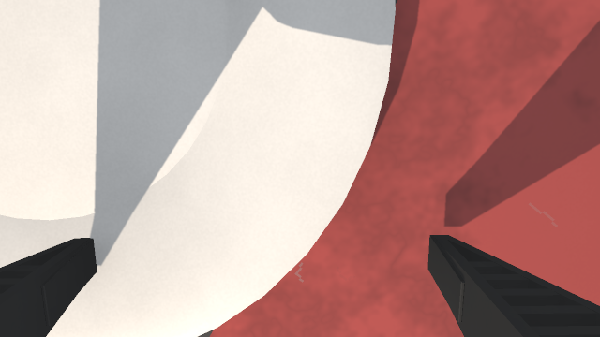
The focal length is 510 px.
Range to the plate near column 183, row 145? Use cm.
14 centimetres
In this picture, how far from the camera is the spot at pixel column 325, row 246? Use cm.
15 centimetres
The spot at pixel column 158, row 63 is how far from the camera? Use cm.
13 centimetres
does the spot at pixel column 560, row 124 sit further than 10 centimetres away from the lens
Yes
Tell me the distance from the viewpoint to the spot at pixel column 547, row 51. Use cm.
13 centimetres
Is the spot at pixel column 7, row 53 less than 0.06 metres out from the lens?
No
